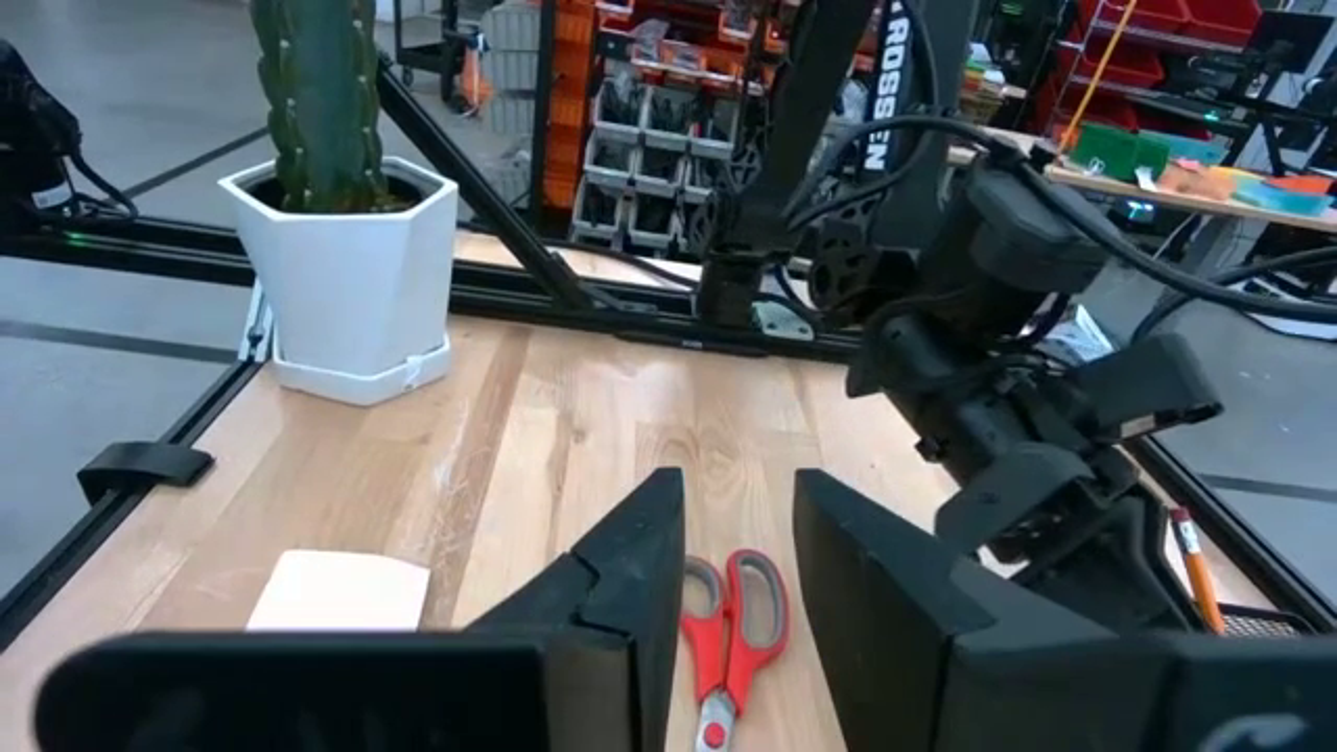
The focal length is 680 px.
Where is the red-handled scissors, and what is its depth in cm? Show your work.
Location: (732, 650)
Edge pixels: (692, 653), (784, 646)
Apparent span = √((784 − 692)² + (653 − 646)²) = 92 px
Real span ≈ 5.0 cm
Distance = focal length × real span / apparent span = 680 × 5.0 / 92 = 37.0 cm
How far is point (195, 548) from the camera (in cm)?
35.3
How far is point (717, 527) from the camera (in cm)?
43.2
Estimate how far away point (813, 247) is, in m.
0.39
